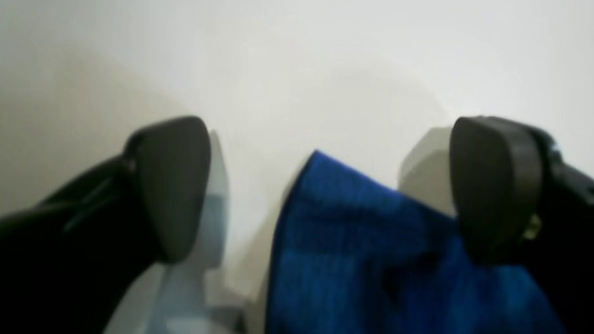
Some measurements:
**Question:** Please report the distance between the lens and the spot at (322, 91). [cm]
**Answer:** It's 12.1 centimeters away.

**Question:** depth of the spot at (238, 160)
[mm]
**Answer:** The camera is 122 millimeters from the spot at (238, 160).

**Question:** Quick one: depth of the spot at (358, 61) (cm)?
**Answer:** The depth is 12.0 centimeters.

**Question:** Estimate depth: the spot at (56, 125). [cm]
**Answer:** That's 13.3 centimeters.

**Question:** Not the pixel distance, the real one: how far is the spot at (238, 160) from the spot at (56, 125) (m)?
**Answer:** About 0.067 meters.

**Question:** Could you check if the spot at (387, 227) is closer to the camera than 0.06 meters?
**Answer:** No.

